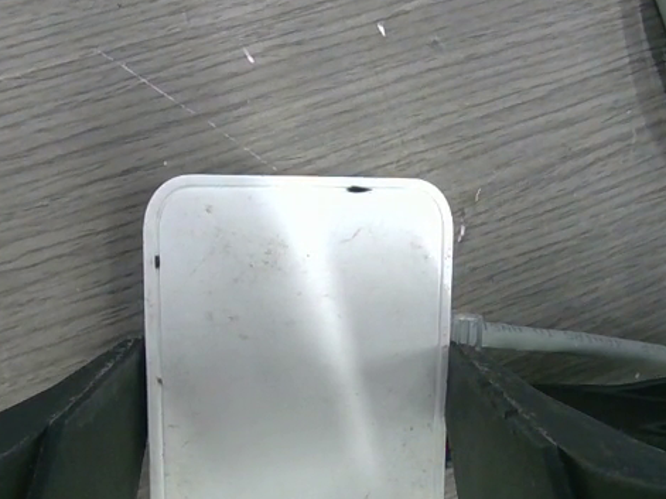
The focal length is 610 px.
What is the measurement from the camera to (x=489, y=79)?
0.546 ft

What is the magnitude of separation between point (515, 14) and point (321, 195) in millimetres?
80

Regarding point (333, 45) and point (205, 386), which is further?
point (333, 45)

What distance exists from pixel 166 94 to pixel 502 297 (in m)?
0.103

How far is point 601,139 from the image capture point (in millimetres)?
176

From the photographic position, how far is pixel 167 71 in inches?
5.76

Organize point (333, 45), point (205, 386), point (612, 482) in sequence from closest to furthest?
point (612, 482) → point (205, 386) → point (333, 45)

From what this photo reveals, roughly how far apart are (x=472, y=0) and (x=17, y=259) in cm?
13.1

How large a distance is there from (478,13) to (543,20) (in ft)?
0.062

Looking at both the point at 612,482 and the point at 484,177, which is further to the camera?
the point at 484,177

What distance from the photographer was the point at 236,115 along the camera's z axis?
0.151 metres

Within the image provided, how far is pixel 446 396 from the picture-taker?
143 mm

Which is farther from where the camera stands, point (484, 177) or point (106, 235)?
point (484, 177)

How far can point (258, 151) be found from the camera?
0.153m

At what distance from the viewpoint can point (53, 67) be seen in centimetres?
14.0

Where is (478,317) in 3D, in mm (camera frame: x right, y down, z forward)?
(40, 19, 168)

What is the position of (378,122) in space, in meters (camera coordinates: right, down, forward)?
(0.011, -0.032, 0.160)

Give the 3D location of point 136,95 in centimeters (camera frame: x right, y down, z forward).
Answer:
(-4.7, -3.6, 14.5)

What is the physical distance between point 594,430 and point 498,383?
0.94 inches

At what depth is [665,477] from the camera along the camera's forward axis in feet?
0.234

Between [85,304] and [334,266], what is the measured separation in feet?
0.203

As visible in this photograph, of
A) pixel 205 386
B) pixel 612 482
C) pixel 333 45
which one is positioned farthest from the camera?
pixel 333 45

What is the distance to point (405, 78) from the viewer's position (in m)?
0.161
